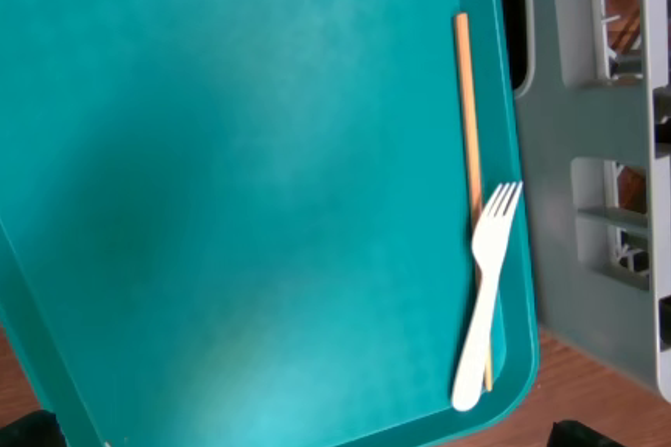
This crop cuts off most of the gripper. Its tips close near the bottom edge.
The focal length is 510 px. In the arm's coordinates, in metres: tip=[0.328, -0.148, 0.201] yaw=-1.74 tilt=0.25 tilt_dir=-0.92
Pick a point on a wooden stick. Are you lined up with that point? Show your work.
Wooden stick: at (471, 143)
Where the gripper would land: (242, 223)
Error right in the image ~ 0.133 m
Error up in the image ~ 0.046 m
Image right, in the arm's axes = (cos(yaw), sin(yaw)) = (cos(-1.74), sin(-1.74)) = (-0.168, -0.986)
Image up, in the arm's axes = (-sin(yaw), cos(yaw)) = (0.986, -0.168)
Move = error right * image right + error up * image up = 0.133 * (-0.168, -0.986) + 0.046 * (0.986, -0.168) = (0.023, -0.139) m
New position = tip + move = (0.328, -0.148) + (0.023, -0.139) = (0.351, -0.287) m
Length of the move = sqrt(0.023**2 + (-0.139)**2) = 0.141 m
Lined up (within 0.02 m)? 0.141 >= 0.02, so no
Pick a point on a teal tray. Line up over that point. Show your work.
Teal tray: at (188, 140)
Where the gripper would land: (242, 223)
Error right in the image ~ -0.028 m
Error up in the image ~ 0.047 m
Image right, in the arm's axes = (cos(yaw), sin(yaw)) = (cos(-1.74), sin(-1.74)) = (-0.168, -0.986)
Image up, in the arm's axes = (-sin(yaw), cos(yaw)) = (0.986, -0.168)
Move = error right * image right + error up * image up = -0.028 * (-0.168, -0.986) + 0.047 * (0.986, -0.168) = (0.051, 0.020) m
New position = tip + move = (0.328, -0.148) + (0.051, 0.020) = (0.379, -0.128) m
Length of the move = sqrt(0.051**2 + 0.020**2) = 0.055 m
Lined up already (within 0.02 m)? 0.055 >= 0.02, so no
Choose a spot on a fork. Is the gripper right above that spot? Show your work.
Fork: at (493, 230)
Where the gripper would land: (242, 223)
Error right in the image ~ 0.147 m
Error up in the image ~ -0.003 m
Image right, in the arm's axes = (cos(yaw), sin(yaw)) = (cos(-1.74), sin(-1.74)) = (-0.168, -0.986)
Image up, in the arm's axes = (-sin(yaw), cos(yaw)) = (0.986, -0.168)
Move = error right * image right + error up * image up = 0.147 * (-0.168, -0.986) + (-0.003) * (0.986, -0.168) = (-0.028, -0.144) m
New position = tip + move = (0.328, -0.148) + (-0.028, -0.144) = (0.300, -0.292) m
Length of the move = sqrt((-0.028)**2 + (-0.144)**2) = 0.147 m
Lined up (within 0.02 m)? 0.147 >= 0.02, so no
